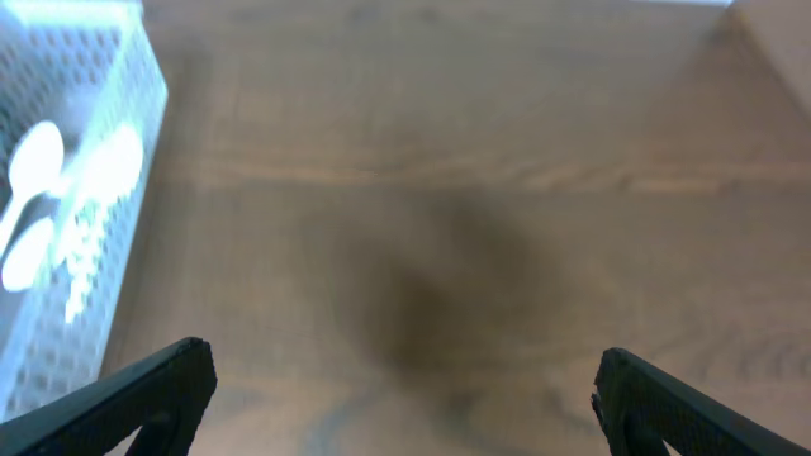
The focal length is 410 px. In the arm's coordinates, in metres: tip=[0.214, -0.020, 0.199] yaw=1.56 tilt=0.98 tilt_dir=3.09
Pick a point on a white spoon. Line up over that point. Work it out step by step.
White spoon: at (34, 166)
Spot straight below the gripper: (382, 443)
Error right in the picture: about -0.297 m
Error up in the picture: about 0.199 m
Picture right, in the arm's axes = (cos(yaw), sin(yaw)) = (cos(1.56), sin(1.56)) = (0.011, 1.000)
Picture up, in the arm's axes = (-sin(yaw), cos(yaw)) = (-1.000, 0.011)
Move = error right * picture right + error up * picture up = -0.297 * (0.011, 1.000) + 0.199 * (-1.000, 0.011) = (-0.202, -0.295) m
Goal = tip + move = (0.214, -0.020) + (-0.202, -0.295) = (0.012, -0.315) m
Distance to move = sqrt((-0.202)^2 + (-0.295)^2) = 0.358 m
Lined up to begin with (within 0.02 m)? 0.358 >= 0.02, so no
